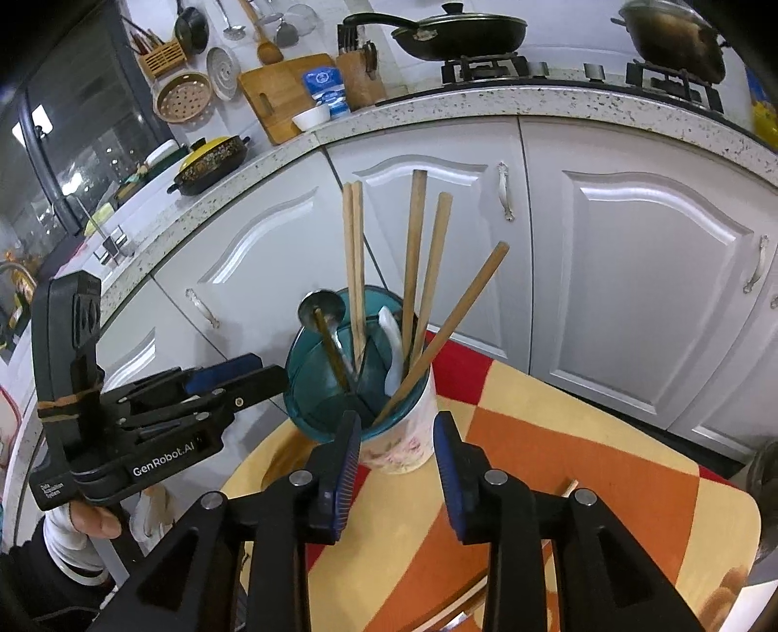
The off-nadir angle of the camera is 51°.
